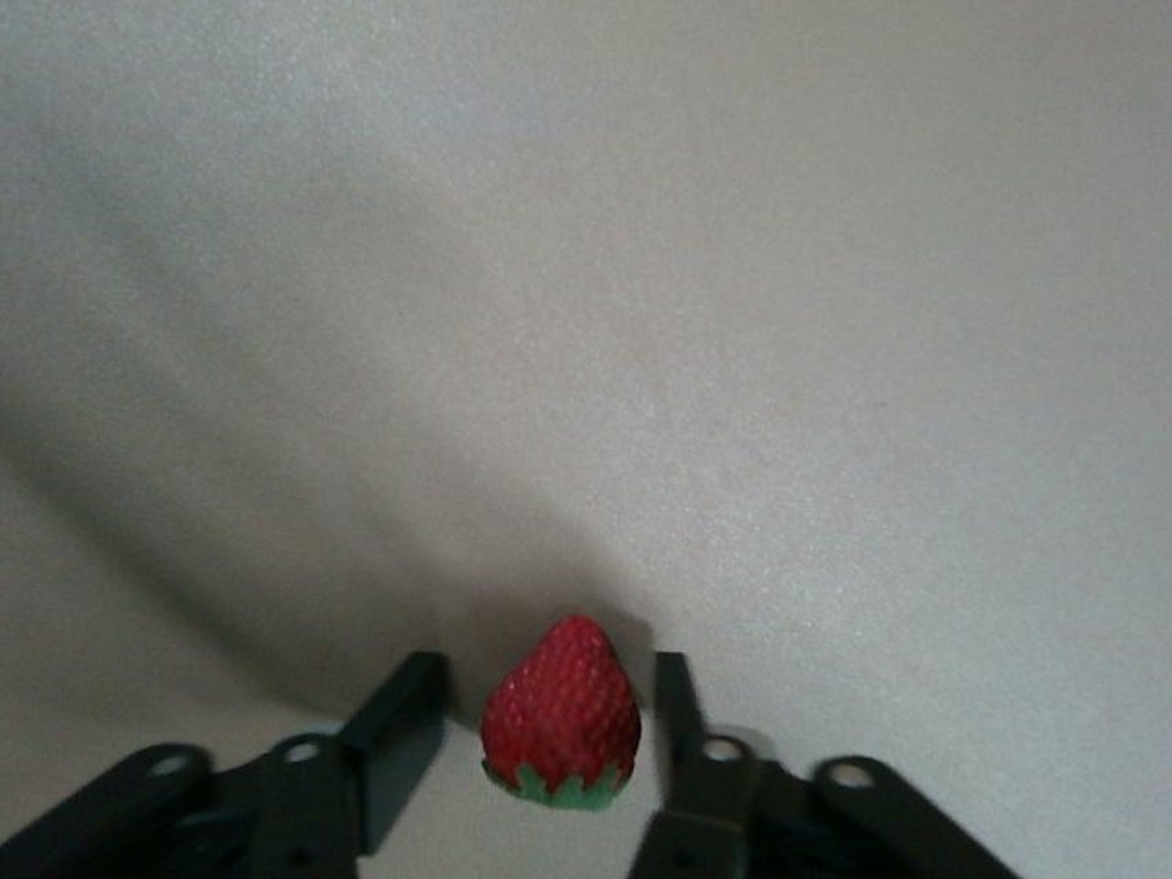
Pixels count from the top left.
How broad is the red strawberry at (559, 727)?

Just about 30 mm.

